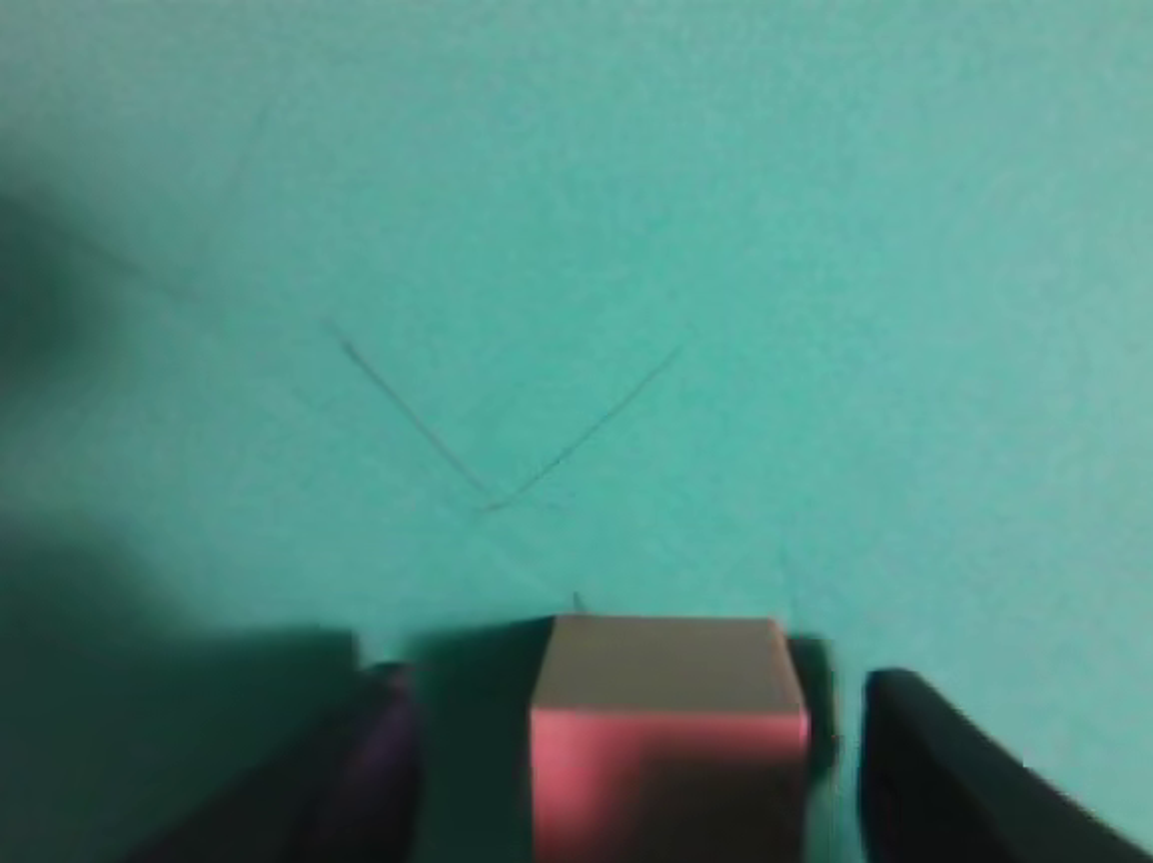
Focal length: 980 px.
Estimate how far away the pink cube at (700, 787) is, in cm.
10.5
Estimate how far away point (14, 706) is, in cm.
13.8
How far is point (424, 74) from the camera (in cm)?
12.3
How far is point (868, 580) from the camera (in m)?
0.14
